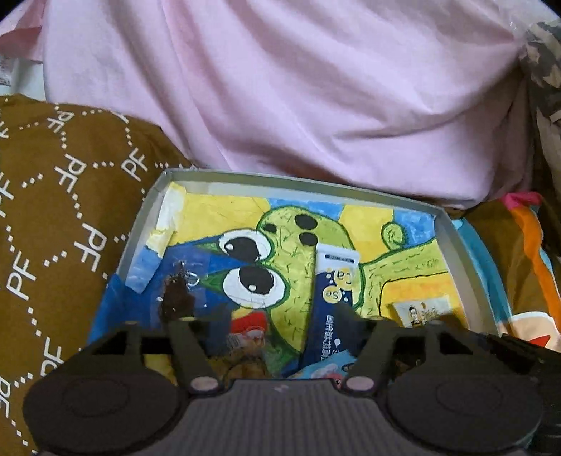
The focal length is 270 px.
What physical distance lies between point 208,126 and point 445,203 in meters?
0.36

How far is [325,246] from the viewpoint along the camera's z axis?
10.39 inches

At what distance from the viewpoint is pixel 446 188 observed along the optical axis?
0.34 metres

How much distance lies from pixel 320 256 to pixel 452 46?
0.38 meters

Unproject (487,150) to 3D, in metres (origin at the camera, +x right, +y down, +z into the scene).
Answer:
(0.349, -0.138, 0.334)

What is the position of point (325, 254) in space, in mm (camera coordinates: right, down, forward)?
(43, 25, 255)

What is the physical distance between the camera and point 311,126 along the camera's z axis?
0.30 meters

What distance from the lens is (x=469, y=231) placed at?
0.34m

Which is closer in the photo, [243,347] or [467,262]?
[243,347]

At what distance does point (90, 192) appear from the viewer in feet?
0.62

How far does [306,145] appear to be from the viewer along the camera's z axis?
0.986ft

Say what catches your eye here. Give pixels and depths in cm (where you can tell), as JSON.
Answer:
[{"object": "blue-and-white packet", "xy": [334, 280], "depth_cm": 23.1}, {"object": "red packet", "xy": [250, 323], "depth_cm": 20.7}, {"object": "shallow grey box", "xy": [144, 223], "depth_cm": 22.5}, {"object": "bright striped cloth", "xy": [531, 263]}, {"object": "small portrait", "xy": [419, 310], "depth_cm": 23.0}, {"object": "pink shirt", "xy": [280, 83], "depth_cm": 27.9}]

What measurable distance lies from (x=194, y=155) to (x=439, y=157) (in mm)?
339

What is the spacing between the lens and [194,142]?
278 millimetres

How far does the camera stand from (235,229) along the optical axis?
27.1 cm

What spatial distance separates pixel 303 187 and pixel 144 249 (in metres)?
0.18

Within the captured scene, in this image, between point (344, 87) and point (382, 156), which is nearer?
point (344, 87)

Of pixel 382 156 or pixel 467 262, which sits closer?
pixel 467 262
